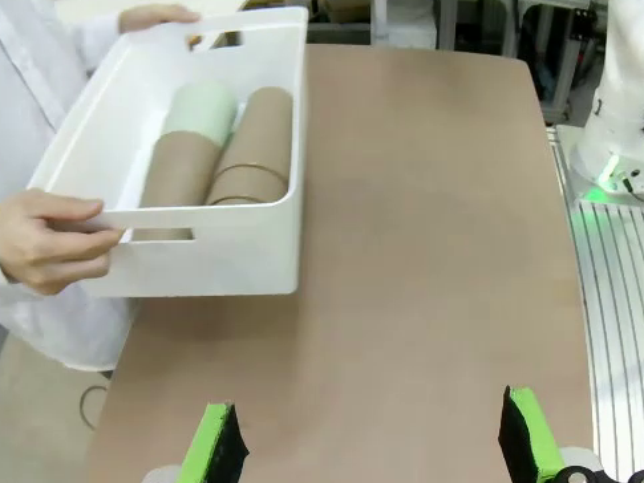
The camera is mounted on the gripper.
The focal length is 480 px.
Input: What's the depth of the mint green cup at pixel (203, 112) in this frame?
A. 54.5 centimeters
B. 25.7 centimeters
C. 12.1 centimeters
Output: A
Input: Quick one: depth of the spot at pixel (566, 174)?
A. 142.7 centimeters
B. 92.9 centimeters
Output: B
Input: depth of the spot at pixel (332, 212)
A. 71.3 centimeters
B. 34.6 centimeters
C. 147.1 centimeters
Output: A
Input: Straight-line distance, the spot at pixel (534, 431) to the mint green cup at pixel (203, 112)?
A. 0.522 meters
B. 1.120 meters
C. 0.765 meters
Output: A
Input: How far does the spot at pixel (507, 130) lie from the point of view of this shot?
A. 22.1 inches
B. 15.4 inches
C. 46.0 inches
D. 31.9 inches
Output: D
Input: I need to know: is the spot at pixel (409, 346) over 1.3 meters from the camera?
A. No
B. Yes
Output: A
